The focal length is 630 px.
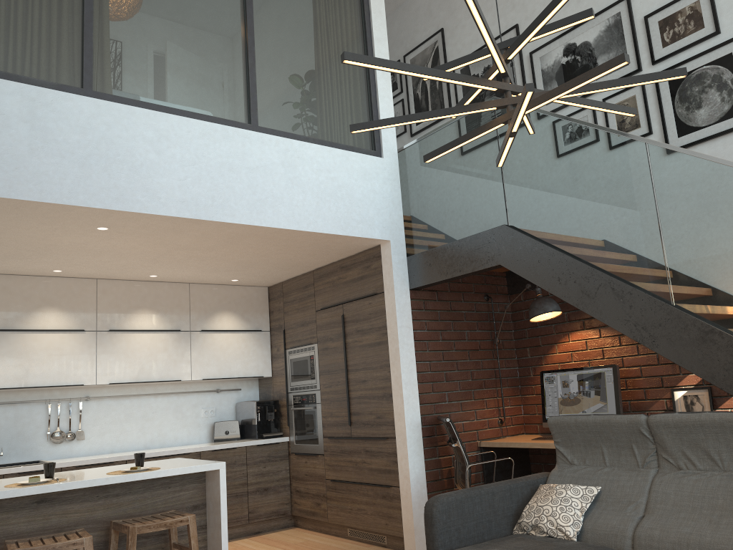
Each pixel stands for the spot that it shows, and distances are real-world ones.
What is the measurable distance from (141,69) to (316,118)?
1348 mm

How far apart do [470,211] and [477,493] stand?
6.88ft

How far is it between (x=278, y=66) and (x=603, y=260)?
278cm

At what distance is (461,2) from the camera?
656 cm

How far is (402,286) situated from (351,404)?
1.14 meters

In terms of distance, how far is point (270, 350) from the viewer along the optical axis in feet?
21.7

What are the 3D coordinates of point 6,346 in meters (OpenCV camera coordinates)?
(-2.94, 0.58, 5.19)

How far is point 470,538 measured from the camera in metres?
3.30

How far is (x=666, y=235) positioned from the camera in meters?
3.48

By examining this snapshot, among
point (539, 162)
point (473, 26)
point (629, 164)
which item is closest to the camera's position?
point (629, 164)

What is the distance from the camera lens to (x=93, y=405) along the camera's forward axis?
19.0 ft

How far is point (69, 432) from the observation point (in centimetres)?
562

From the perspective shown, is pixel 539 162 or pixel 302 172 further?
pixel 302 172

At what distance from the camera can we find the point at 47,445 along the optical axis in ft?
18.1

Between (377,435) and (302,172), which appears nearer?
(302,172)

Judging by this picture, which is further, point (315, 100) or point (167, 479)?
point (315, 100)

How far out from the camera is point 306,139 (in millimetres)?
4835

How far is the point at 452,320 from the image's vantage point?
536 cm

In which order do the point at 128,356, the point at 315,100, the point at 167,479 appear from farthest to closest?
1. the point at 128,356
2. the point at 315,100
3. the point at 167,479

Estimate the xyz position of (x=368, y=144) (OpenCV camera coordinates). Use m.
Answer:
(0.01, -1.08, 5.23)

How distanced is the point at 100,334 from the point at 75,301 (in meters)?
0.36

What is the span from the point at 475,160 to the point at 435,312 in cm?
131

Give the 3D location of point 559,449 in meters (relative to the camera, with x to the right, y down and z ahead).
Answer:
(1.15, 1.04, 3.77)
